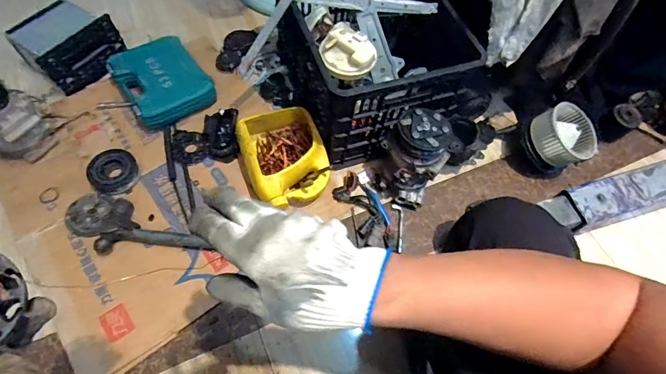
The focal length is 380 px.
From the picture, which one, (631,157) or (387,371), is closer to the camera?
(387,371)

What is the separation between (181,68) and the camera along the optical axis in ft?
3.300

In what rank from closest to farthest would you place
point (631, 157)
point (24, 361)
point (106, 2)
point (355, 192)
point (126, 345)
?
1. point (24, 361)
2. point (126, 345)
3. point (355, 192)
4. point (631, 157)
5. point (106, 2)

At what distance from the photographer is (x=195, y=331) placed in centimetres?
74.1

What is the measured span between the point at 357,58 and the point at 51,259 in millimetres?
770

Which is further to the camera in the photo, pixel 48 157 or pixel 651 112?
pixel 651 112

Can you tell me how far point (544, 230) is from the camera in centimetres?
41.0

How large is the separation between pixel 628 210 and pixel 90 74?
1.385 m

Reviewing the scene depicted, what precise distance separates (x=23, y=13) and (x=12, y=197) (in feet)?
2.675

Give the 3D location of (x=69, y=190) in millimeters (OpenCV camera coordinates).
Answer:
(-634, 9, 909)

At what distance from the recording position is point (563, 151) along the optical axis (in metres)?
0.884

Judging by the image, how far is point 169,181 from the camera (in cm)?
89.7

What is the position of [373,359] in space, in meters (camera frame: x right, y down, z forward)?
(0.079, 0.338, 0.739)

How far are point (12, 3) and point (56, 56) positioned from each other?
581 millimetres

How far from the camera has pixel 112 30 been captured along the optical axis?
1039mm

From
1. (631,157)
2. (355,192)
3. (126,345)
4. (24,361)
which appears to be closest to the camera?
(24,361)

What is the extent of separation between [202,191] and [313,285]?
690 millimetres

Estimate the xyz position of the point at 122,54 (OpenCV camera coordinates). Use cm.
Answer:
(-54.6, -34.3, 97.8)

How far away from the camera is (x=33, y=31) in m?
1.010

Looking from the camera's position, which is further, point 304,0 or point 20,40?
point 20,40

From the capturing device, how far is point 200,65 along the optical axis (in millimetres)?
1046

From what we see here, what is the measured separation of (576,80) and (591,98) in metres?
0.138

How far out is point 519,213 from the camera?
1.382 ft
